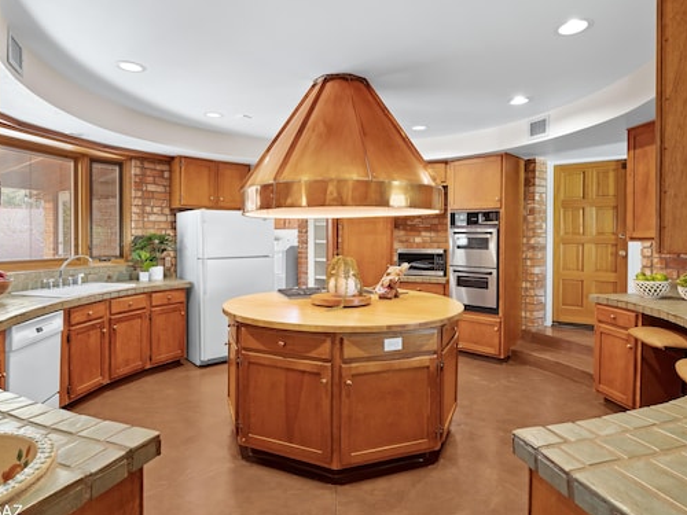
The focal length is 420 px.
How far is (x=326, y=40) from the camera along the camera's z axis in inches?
95.0

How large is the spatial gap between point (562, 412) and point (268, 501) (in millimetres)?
2326

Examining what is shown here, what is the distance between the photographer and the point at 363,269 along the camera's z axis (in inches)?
204

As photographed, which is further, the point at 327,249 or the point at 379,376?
the point at 327,249

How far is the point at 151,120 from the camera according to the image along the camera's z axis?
4007 mm

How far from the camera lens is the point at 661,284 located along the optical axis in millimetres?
3178

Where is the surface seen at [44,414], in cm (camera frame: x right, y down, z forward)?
(-73, 38, 105)

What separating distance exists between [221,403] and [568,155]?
175 inches

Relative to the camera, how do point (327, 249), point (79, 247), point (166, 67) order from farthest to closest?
point (327, 249) > point (79, 247) > point (166, 67)

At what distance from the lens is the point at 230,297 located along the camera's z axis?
4.51 meters

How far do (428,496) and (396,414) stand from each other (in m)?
0.42

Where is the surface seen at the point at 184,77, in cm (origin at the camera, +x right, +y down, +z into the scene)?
(-114, -130, 300)

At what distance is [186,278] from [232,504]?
290 centimetres

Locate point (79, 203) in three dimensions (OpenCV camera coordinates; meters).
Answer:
(-2.69, -0.55, 4.28)

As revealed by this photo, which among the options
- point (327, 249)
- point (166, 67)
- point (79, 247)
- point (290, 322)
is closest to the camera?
point (290, 322)

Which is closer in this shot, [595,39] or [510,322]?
[595,39]

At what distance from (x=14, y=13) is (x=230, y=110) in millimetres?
1786

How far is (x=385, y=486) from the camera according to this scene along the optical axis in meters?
2.27

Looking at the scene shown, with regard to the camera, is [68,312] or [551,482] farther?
[68,312]

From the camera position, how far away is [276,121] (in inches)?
162

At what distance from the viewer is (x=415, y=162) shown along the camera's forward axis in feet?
7.99

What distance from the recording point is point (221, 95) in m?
3.38

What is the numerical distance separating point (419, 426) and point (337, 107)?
1.92m
